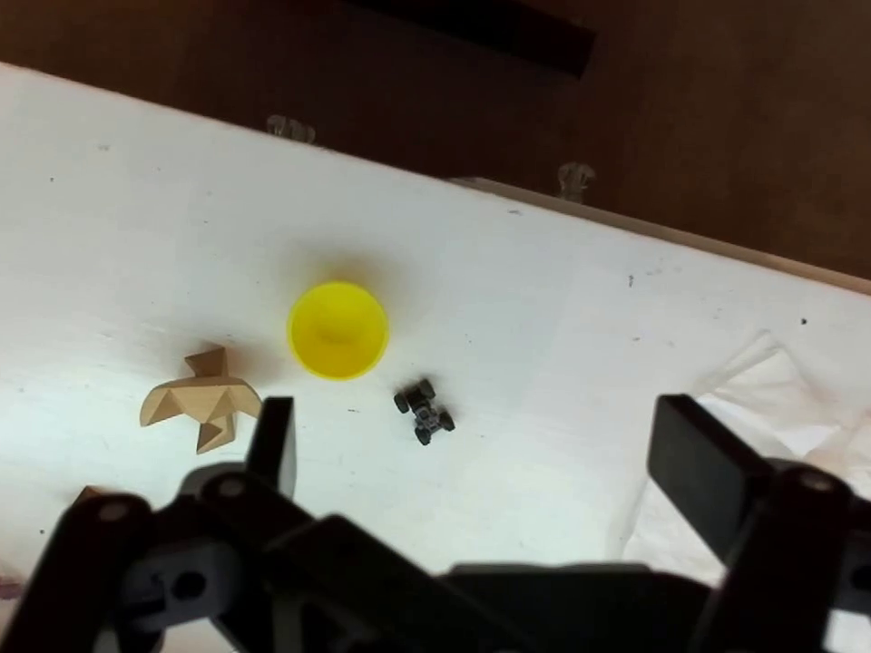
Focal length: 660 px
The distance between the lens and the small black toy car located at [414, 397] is 422 mm.
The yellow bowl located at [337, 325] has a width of 59 mm.
